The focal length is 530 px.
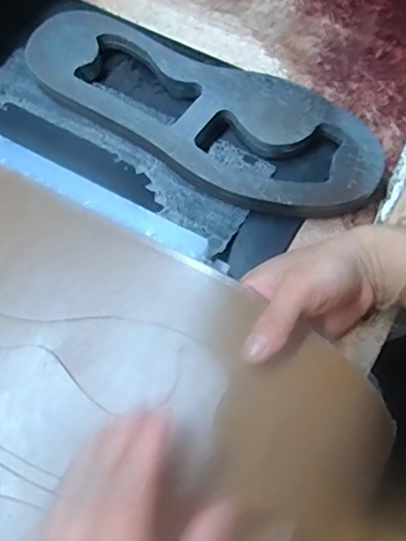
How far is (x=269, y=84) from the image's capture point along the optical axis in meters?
0.426

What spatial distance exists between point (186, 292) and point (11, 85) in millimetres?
268

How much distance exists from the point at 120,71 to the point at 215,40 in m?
0.093

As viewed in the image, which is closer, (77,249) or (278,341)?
(278,341)

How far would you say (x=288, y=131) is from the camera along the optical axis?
41.2 centimetres

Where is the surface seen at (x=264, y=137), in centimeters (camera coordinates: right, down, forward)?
(4.7, -10.2, 41.0)

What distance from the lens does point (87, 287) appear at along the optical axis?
0.338m

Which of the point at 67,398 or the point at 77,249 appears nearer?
the point at 67,398

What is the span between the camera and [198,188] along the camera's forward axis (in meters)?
0.416

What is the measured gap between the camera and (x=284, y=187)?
1.294 feet

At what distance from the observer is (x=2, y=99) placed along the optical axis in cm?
45.1

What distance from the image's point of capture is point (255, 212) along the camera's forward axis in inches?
16.09

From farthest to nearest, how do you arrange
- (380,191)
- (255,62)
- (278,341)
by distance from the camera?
(255,62)
(380,191)
(278,341)

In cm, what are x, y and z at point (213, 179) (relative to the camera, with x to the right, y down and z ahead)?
(0.8, -6.8, 39.8)

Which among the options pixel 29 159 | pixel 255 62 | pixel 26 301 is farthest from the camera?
pixel 255 62

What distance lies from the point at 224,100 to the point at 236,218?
95 millimetres

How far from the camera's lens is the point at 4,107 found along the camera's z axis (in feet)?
1.464

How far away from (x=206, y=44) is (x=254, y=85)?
0.089 metres

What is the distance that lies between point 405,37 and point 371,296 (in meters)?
0.280

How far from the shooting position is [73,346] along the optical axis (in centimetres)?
32.4

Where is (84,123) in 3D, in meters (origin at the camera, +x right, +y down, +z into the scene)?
(-0.098, -0.121, 0.441)

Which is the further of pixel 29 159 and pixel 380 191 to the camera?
pixel 380 191

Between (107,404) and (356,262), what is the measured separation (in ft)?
0.566
